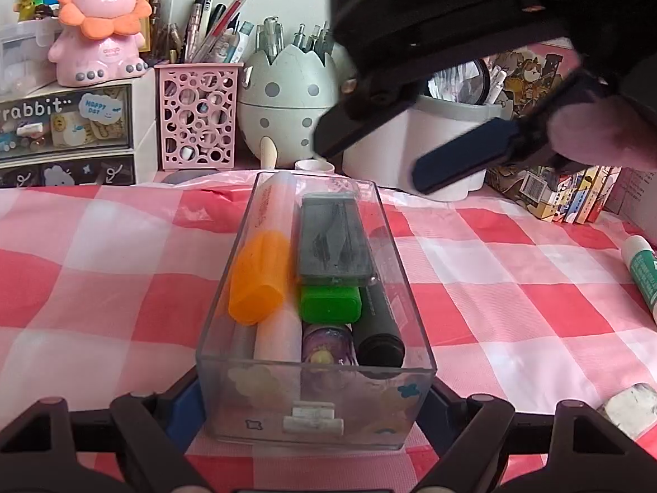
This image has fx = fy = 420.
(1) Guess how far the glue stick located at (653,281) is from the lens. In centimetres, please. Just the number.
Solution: 23
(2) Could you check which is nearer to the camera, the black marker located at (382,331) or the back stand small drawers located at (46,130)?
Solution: black marker
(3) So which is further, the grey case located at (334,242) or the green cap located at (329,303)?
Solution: grey case
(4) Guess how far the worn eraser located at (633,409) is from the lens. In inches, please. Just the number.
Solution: 6
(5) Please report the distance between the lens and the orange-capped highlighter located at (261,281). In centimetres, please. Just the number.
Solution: 15
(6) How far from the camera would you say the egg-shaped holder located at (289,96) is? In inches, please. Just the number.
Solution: 12
